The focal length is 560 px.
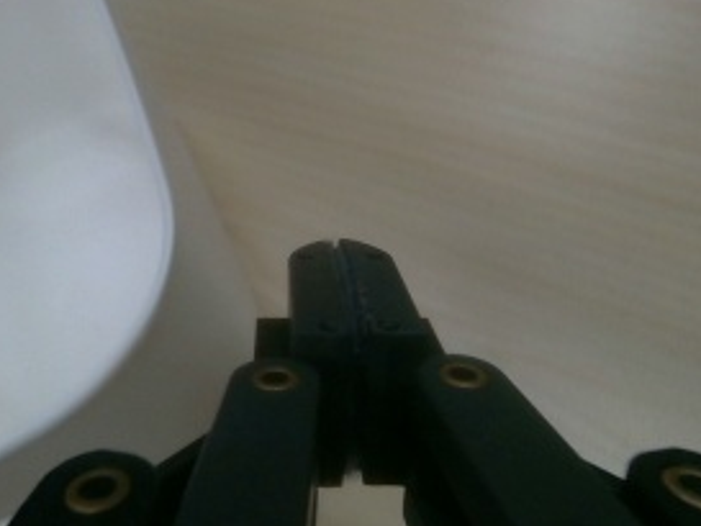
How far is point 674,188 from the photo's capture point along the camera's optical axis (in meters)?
0.263

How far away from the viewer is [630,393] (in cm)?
22.6

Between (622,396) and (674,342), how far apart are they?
31 millimetres

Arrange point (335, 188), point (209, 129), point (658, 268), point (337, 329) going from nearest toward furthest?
point (337, 329) → point (658, 268) → point (335, 188) → point (209, 129)

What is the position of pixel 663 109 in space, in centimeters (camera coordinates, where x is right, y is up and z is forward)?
(14.8, 7.4, 28.3)

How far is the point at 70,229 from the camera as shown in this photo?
0.901 ft

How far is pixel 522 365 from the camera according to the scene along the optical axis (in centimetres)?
23.5

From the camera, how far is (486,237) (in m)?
0.262

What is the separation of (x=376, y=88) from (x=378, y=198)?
0.235ft

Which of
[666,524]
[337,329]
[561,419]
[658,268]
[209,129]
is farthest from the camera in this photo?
[209,129]

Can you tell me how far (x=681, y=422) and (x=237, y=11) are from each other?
322 millimetres

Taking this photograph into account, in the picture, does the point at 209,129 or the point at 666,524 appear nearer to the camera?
the point at 666,524

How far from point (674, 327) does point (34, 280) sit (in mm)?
289

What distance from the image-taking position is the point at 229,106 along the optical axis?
31.5 centimetres

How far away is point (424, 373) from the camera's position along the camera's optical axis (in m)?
0.074

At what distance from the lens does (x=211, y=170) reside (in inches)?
11.66

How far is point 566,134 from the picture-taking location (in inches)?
11.11

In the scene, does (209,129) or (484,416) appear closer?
(484,416)

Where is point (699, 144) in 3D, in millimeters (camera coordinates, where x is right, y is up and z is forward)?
(157, 54, 272)

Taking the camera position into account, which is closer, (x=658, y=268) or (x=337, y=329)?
(x=337, y=329)

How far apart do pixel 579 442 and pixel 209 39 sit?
29.9 centimetres

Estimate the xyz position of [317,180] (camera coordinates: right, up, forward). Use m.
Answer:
(-0.018, 0.042, 0.286)

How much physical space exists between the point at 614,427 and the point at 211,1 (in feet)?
1.092
